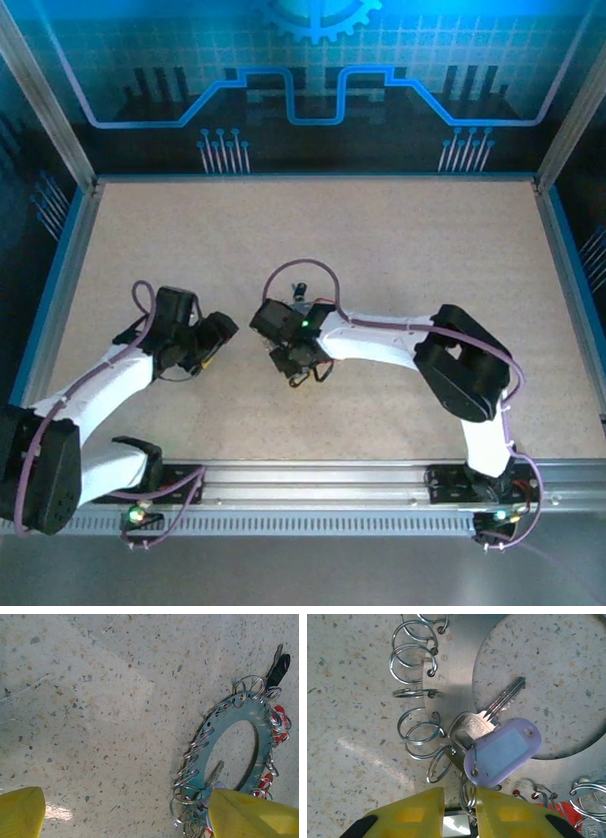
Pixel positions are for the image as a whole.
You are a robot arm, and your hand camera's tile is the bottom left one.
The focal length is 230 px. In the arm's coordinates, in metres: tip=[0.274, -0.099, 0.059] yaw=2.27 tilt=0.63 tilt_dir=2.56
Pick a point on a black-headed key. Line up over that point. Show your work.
Black-headed key: pixel (278, 668)
Going straight down, the gripper lands at: (78, 754)
Offset right in the picture ≈ 0.210 m
Offset up in the picture ≈ 0.037 m
Picture right, in the arm's axes = (cos(yaw), sin(yaw)) = (cos(2.27), sin(2.27)) = (-0.644, 0.765)
Picture up, in the arm's axes = (-sin(yaw), cos(yaw)) = (-0.765, -0.644)
Move = offset right · picture right + offset up · picture up = 0.210 · (-0.644, 0.765) + 0.037 · (-0.765, -0.644) = (-0.164, 0.137) m
Target = tip + move = (0.274, -0.099) + (-0.164, 0.137) = (0.110, 0.038) m
Distance to move = √((-0.164)² + 0.137²) = 0.214 m
Lined up before moving (within 0.02 m)? 0.214 ≥ 0.02, so no
